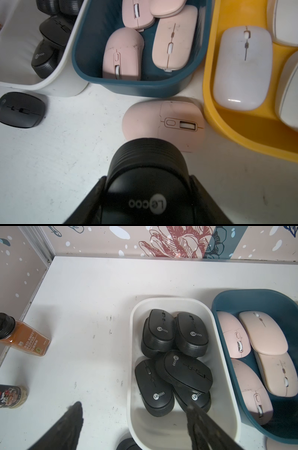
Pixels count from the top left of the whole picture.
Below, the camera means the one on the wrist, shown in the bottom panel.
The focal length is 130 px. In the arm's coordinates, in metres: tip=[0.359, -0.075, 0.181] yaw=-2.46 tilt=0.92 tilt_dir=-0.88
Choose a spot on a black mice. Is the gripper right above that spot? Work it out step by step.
Black mice: pixel (183, 373)
Spot straight below the gripper: (134, 403)
Offset right in the image ≈ 0.084 m
Offset up in the image ≈ 0.041 m
Image right, in the arm's axes = (cos(yaw), sin(yaw)) = (cos(-2.46), sin(-2.46)) = (-0.777, -0.630)
Image up, in the arm's axes = (-sin(yaw), cos(yaw)) = (0.630, -0.777)
Move = offset right · image right + offset up · image up = 0.084 · (-0.777, -0.630) + 0.041 · (0.630, -0.777) = (-0.039, -0.085) m
New position = tip + move = (0.359, -0.075) + (-0.039, -0.085) = (0.320, -0.160) m
Length of the move = √((-0.039)² + (-0.085)²) = 0.094 m
Lined up (within 0.02 m)? 0.094 ≥ 0.02, so no
